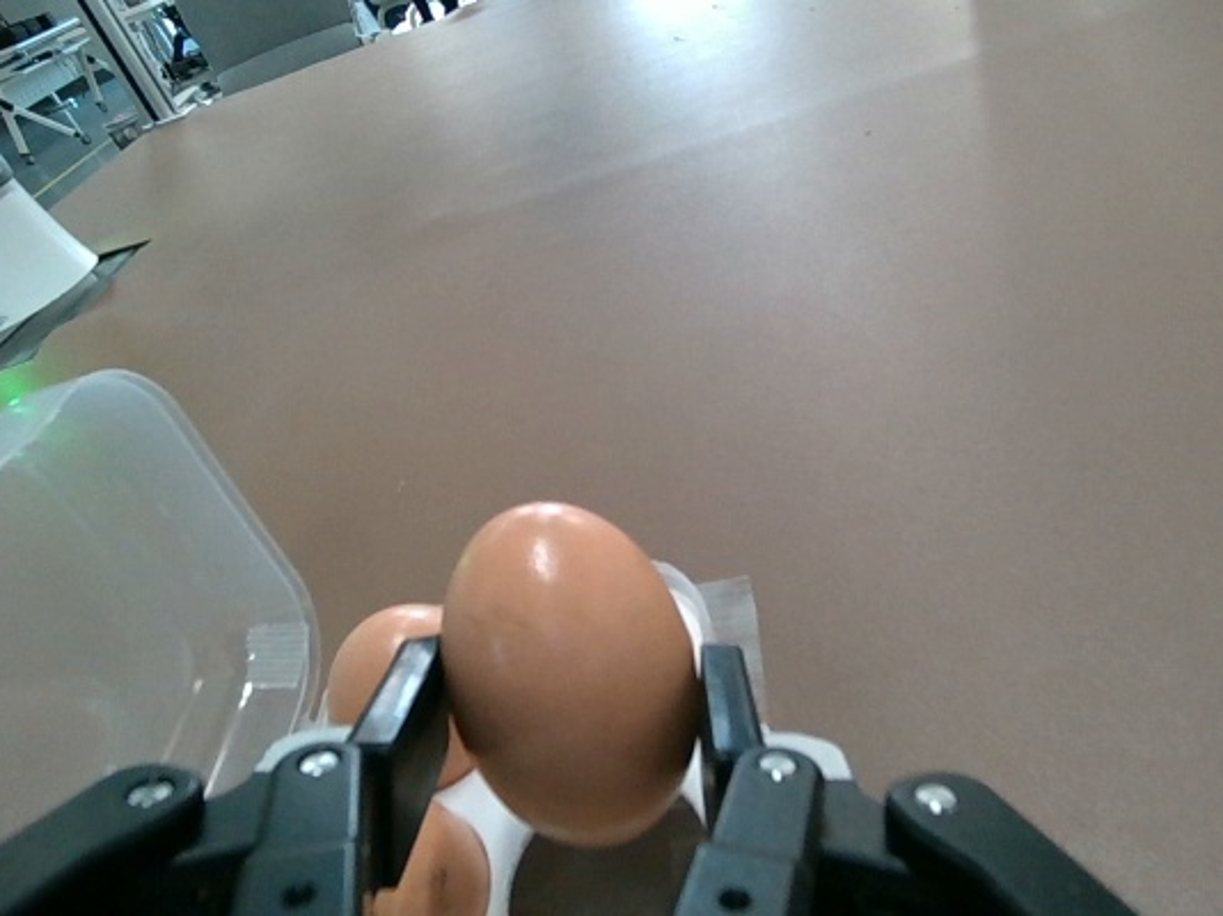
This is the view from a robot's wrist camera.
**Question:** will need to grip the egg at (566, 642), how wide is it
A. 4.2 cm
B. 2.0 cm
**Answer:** A. 4.2 cm

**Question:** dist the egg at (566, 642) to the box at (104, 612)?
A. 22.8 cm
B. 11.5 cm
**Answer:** B. 11.5 cm

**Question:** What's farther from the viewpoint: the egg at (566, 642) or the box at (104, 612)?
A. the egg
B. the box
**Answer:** B. the box

